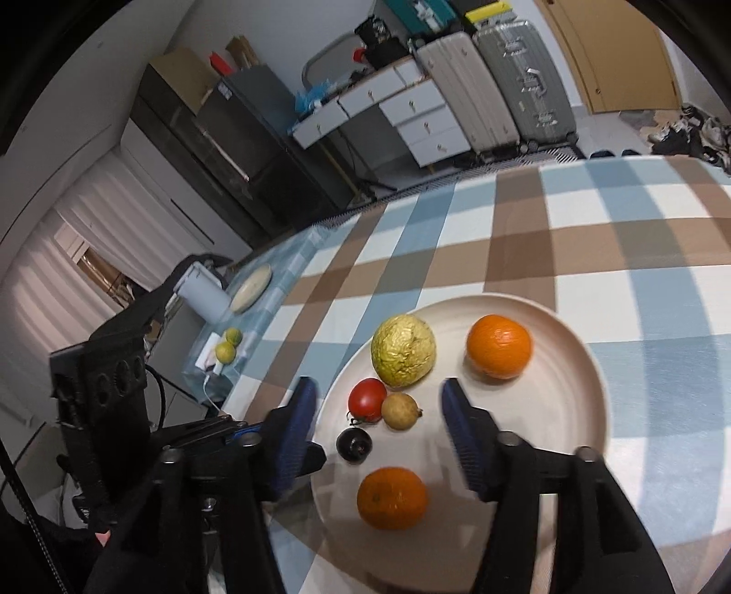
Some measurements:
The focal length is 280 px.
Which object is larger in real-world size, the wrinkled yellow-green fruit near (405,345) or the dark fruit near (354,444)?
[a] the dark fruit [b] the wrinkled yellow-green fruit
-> b
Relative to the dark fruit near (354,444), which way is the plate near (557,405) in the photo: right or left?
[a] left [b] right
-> b
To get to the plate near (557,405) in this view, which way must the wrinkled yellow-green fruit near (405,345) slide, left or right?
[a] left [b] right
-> b
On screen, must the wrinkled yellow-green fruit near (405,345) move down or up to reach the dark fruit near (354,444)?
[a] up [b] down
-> b
